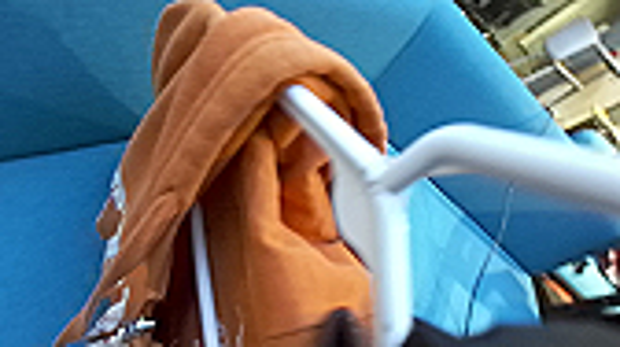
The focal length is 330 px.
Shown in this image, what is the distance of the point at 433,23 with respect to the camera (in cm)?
78.5

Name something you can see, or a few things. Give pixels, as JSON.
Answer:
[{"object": "white hanger", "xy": [370, 197]}]

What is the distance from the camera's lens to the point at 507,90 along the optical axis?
0.822m

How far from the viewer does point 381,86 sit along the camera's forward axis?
89.5 centimetres

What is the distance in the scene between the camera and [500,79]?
81.4cm

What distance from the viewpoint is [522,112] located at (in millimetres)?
838

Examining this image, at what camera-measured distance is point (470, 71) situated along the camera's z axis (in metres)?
0.810

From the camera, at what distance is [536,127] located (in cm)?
85.0
